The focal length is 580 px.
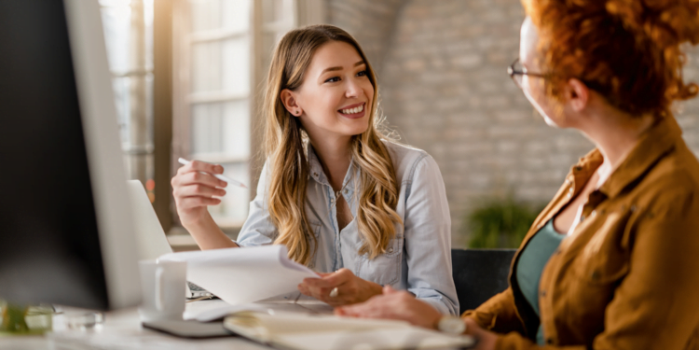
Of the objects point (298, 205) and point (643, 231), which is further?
point (298, 205)

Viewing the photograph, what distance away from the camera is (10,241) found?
0.56 meters

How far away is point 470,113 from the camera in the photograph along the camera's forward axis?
4258mm

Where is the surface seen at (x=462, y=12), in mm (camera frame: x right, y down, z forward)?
(841, -1205, 4309)

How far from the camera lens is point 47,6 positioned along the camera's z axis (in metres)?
0.47

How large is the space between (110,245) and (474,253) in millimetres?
1055

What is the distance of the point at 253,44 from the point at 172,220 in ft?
3.93

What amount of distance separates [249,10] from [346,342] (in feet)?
10.9

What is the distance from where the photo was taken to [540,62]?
33.8 inches

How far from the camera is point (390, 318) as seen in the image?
74 cm

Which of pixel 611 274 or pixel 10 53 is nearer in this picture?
pixel 10 53

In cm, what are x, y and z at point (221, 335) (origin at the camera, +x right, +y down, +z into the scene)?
(-17, 21, 77)

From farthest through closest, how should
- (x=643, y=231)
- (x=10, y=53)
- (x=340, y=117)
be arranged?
(x=340, y=117) → (x=643, y=231) → (x=10, y=53)

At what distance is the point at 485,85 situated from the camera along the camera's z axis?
422 cm

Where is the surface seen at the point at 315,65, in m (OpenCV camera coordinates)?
(-0.10, -0.32, 1.68)

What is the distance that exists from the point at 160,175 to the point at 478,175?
220 cm

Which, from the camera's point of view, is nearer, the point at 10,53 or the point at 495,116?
the point at 10,53

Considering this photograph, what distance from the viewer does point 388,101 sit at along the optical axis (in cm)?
454

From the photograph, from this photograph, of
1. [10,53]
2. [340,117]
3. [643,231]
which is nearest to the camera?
[10,53]

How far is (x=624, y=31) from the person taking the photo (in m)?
0.78

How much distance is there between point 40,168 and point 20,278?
132 millimetres

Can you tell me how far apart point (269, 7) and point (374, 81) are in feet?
7.02

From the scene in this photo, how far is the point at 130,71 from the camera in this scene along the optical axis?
354cm
